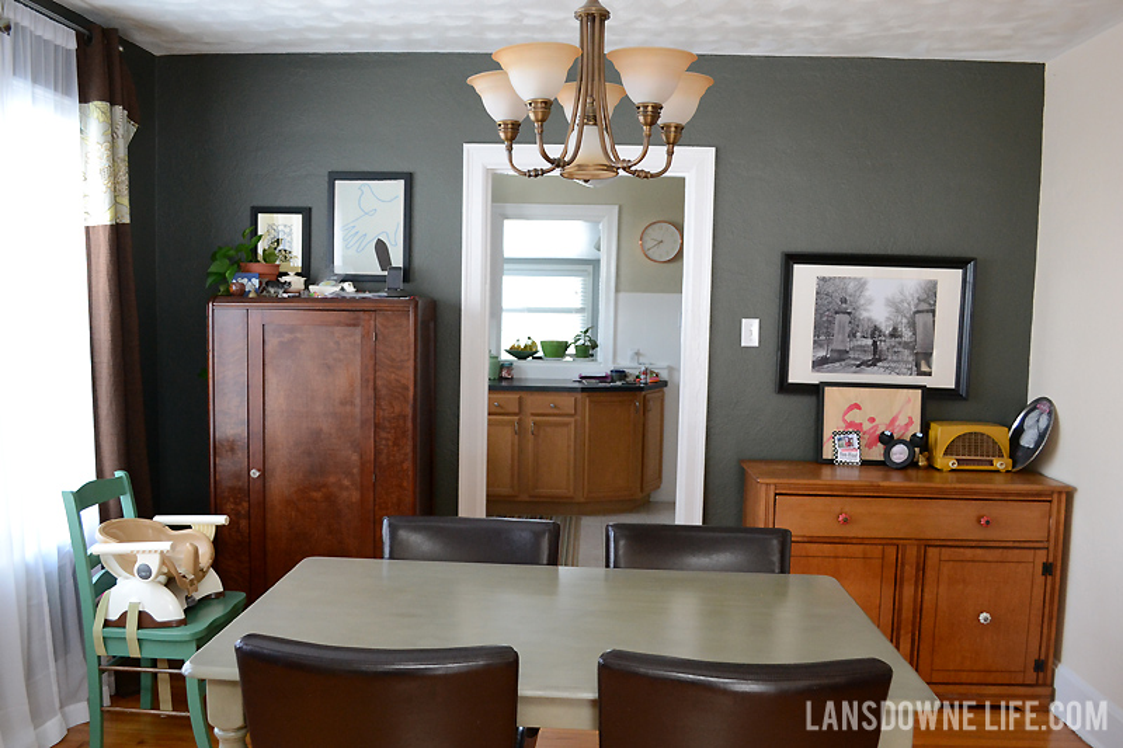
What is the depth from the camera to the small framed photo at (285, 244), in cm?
358.6
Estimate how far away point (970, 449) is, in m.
3.346
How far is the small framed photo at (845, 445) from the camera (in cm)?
346.1
